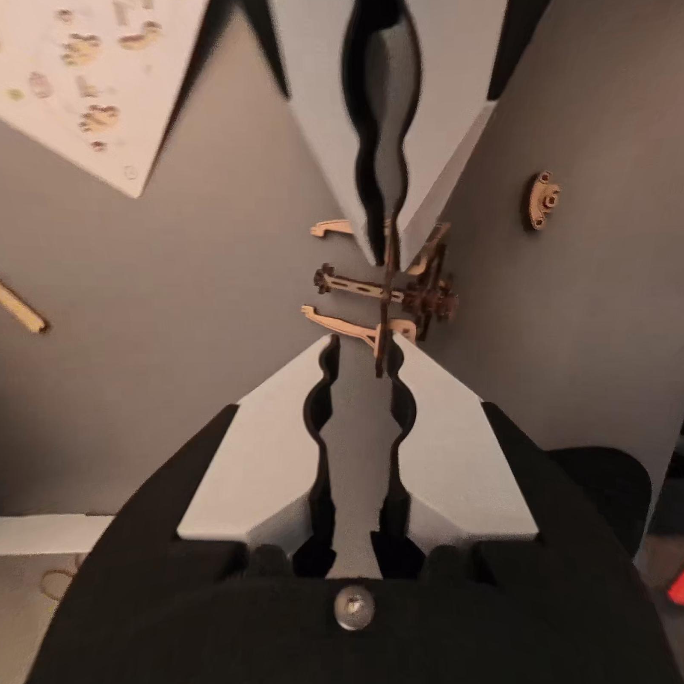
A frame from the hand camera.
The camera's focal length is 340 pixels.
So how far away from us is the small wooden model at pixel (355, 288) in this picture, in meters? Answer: It's about 0.193 meters away.
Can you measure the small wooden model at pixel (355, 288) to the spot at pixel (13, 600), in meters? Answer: It's about 0.335 meters.
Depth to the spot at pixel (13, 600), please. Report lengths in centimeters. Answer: Depth: 25.5 centimeters.
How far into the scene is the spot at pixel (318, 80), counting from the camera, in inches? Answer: It's 4.3 inches away.
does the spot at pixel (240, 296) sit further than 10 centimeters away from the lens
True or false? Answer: True
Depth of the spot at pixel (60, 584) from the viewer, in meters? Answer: It's 0.260 meters away.
